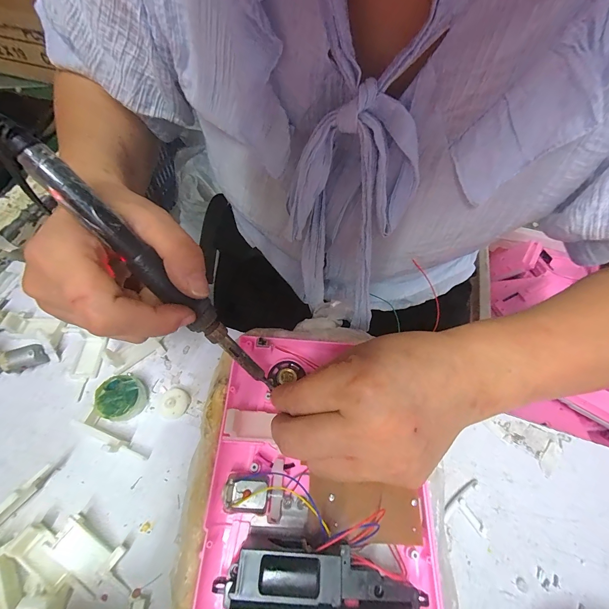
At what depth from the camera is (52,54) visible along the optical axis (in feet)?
0.853

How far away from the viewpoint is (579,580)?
0.203 m

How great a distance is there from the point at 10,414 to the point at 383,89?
34.6 cm

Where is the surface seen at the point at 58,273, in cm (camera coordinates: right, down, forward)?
(-10.8, -1.3, 13.3)

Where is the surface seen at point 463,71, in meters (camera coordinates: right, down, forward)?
(0.081, -0.119, 0.155)

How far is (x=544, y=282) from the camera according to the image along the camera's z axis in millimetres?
605

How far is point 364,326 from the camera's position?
28.1 centimetres

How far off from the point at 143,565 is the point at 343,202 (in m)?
0.278

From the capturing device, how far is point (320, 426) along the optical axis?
0.495 feet

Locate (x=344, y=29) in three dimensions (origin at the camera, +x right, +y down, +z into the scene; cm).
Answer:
(2.0, -13.9, 15.3)

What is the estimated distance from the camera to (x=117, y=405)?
225mm

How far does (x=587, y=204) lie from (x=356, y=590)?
0.880ft

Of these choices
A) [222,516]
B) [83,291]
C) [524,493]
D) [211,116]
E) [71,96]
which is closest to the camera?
[83,291]

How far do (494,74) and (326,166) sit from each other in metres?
0.095

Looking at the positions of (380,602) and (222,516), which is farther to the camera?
(222,516)

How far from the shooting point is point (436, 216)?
0.712ft

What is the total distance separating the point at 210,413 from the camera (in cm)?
20.3

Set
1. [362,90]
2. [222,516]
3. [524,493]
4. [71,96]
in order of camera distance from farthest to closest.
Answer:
1. [71,96]
2. [524,493]
3. [222,516]
4. [362,90]

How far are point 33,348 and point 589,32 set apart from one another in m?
0.395

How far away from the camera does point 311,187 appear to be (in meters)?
0.194

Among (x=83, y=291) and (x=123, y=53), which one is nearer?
(x=83, y=291)

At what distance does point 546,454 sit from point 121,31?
45.8 cm

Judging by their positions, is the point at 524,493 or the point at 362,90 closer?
the point at 362,90
